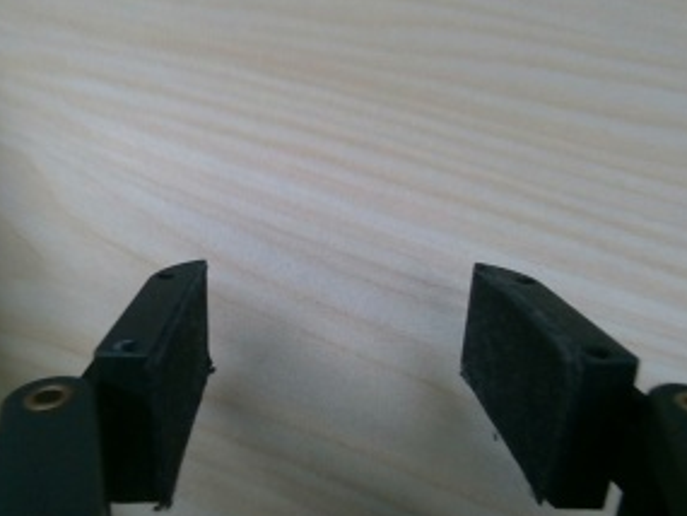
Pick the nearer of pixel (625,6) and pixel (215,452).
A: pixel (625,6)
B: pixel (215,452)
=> B
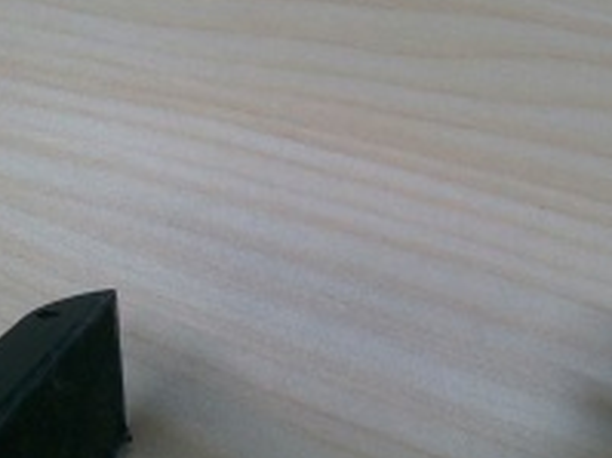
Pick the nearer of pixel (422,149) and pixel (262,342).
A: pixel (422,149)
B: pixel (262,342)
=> B
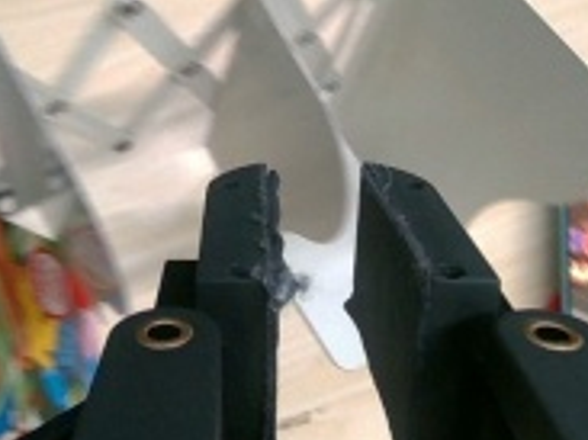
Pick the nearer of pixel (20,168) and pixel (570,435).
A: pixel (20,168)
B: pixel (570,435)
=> B
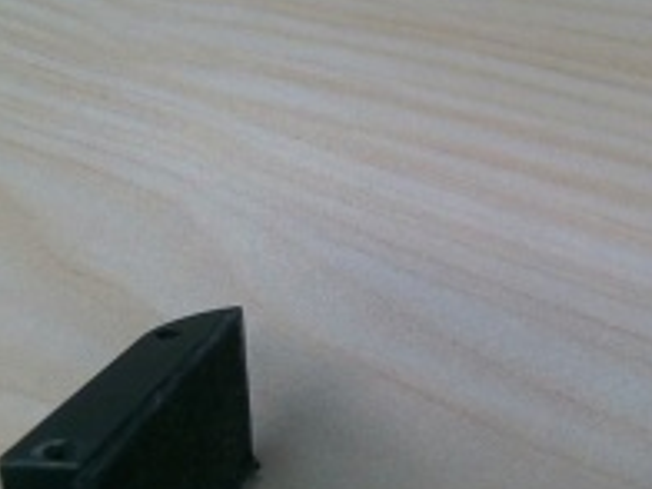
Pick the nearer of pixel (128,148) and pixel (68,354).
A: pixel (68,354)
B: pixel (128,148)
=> A
